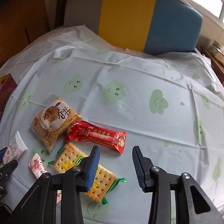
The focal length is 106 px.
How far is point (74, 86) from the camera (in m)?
0.21
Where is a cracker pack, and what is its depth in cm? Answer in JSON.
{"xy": [71, 158], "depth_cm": 13.6}
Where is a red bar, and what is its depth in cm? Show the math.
Location: (99, 136)
Edge pixels: (67, 129), (125, 142)
Size in pixels = √((125 − 67)² + (142 − 129)²) = 59 px
Real size ≈ 9.5 cm
Depth = focal length × real size ÷ size in pixels = 106 × 9.5 ÷ 59 = 17.1 cm
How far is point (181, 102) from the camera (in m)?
0.22
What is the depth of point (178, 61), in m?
0.52
